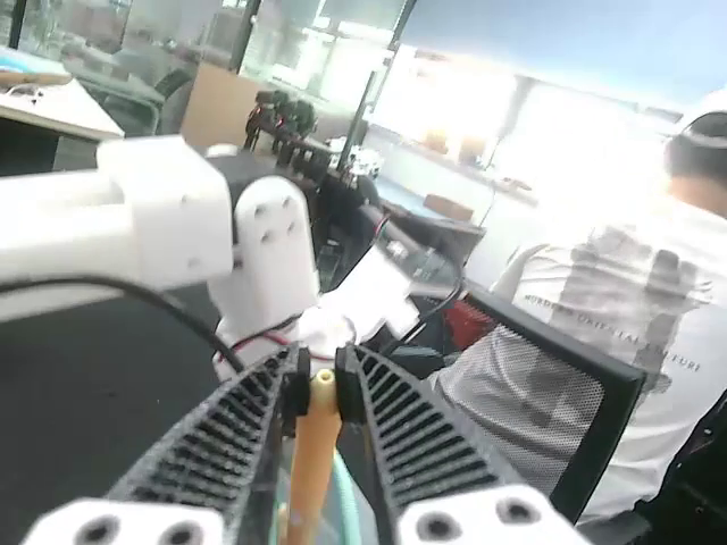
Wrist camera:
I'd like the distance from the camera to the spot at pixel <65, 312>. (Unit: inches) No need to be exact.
The depth is 20 inches.
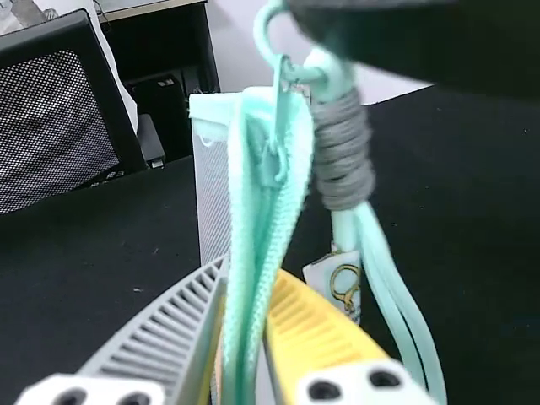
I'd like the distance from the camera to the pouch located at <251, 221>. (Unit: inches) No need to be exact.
The depth is 4 inches.
